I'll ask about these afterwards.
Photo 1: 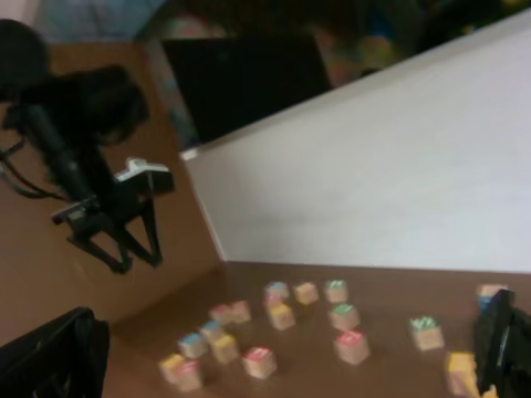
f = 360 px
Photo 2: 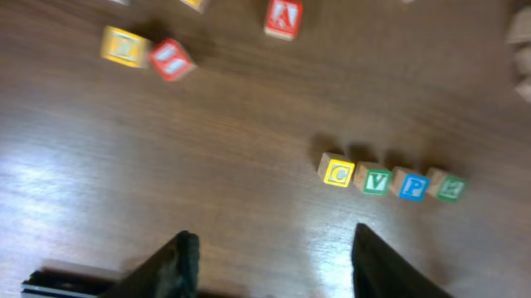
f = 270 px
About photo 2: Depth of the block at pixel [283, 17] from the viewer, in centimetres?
approximately 25.7 centimetres
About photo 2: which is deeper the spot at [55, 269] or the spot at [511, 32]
the spot at [55, 269]
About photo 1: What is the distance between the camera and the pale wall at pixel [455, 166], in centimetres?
approximately 59.0 centimetres
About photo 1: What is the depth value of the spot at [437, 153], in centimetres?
approximately 60.5 centimetres
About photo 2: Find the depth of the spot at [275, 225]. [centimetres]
approximately 35.4 centimetres
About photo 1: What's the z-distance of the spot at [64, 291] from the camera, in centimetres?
approximately 92.3 centimetres
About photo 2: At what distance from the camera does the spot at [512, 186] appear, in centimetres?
approximately 36.0 centimetres
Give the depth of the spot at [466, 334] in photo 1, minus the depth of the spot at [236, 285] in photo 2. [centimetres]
9.5 centimetres
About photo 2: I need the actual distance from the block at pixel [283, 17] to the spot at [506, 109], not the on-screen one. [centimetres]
approximately 30.0 centimetres
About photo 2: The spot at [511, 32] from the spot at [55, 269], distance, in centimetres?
approximately 63.0 centimetres
